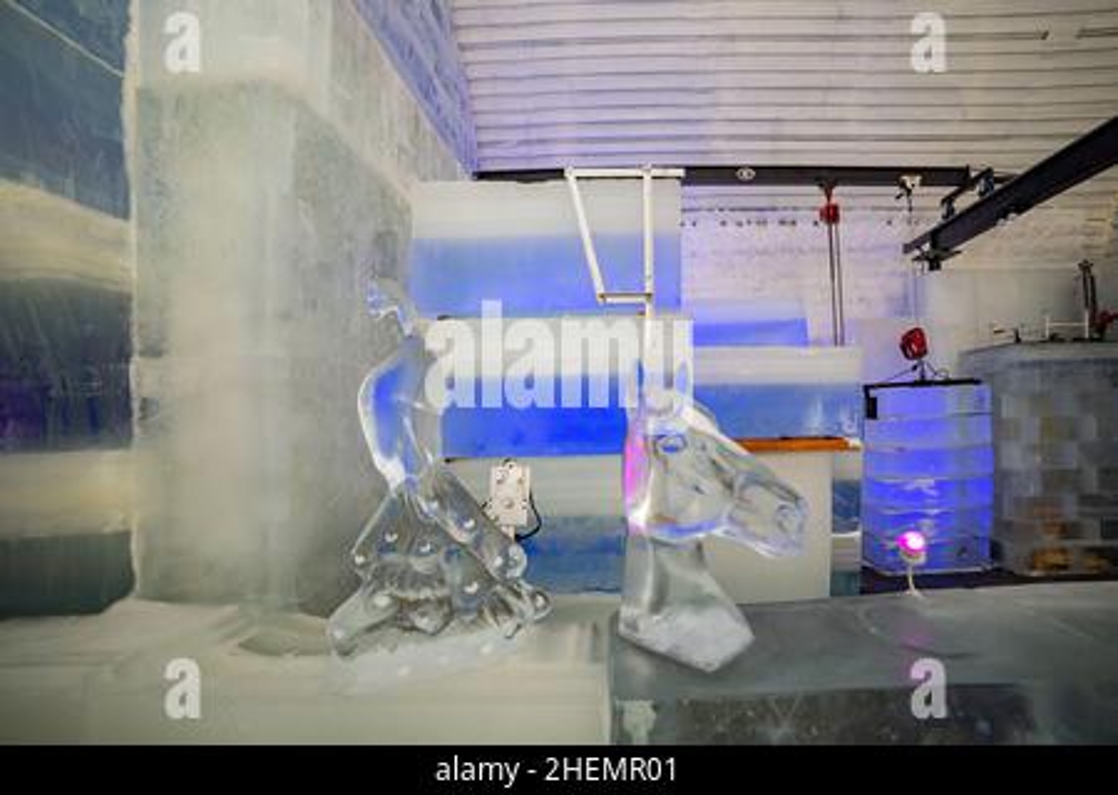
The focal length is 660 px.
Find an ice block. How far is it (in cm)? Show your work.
Position in the image: (537, 247)
Edges: (411, 252), (677, 239)
Apparent size = sqrt((677 - 411)^2 + (252 - 239)^2) = 266 px
Physical size: about 80.0 cm
Distance from the camera = focal length * physical size / apparent size = 660 * 80.0 / 266 = 198.5 cm
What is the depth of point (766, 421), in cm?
273.3
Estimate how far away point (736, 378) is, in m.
2.72
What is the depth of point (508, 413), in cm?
200.0
